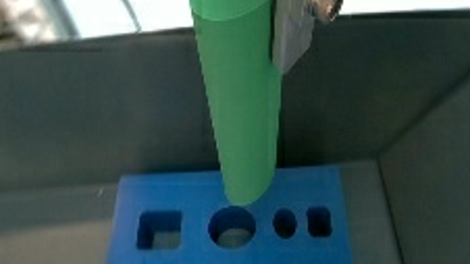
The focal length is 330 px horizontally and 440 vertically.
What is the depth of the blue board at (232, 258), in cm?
30.8
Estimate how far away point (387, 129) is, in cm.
37.0
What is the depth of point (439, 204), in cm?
32.0
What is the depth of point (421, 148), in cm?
34.9
